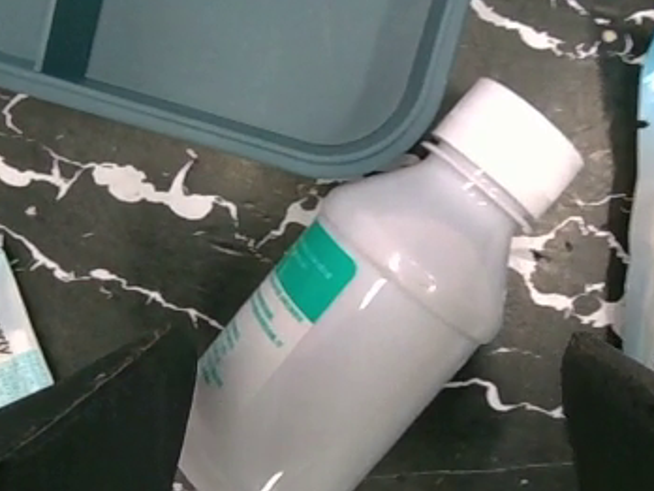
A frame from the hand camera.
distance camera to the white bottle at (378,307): 13.8 cm
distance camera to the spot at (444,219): 13.9 cm
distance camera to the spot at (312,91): 17.2 cm
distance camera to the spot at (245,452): 14.3 cm
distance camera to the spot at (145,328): 18.3 cm
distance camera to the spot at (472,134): 14.2 cm
